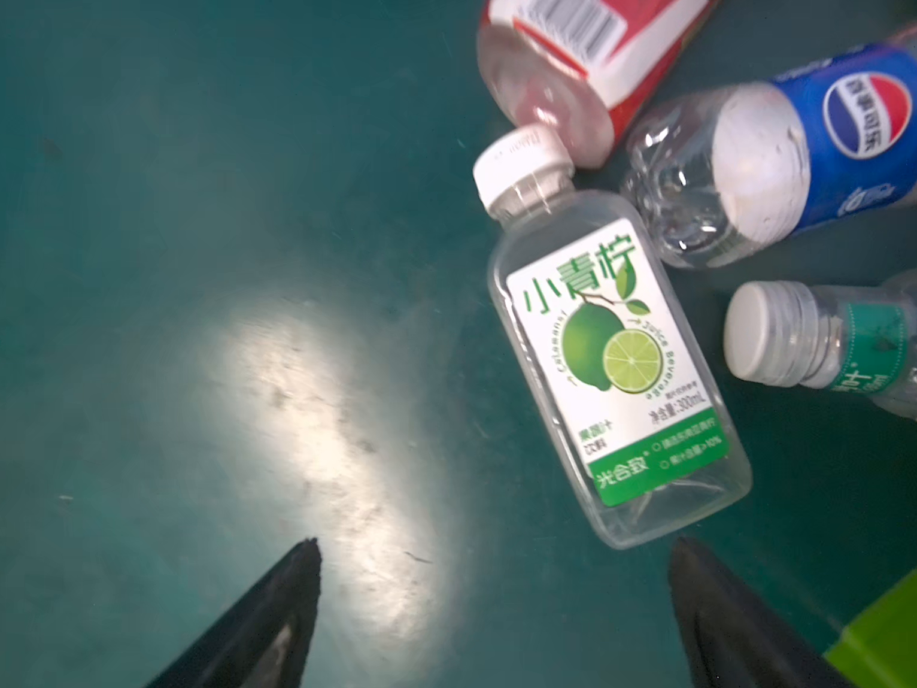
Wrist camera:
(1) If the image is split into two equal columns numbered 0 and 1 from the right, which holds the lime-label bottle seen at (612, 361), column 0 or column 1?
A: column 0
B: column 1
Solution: A
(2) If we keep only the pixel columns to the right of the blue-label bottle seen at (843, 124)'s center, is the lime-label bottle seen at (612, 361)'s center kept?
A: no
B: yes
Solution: A
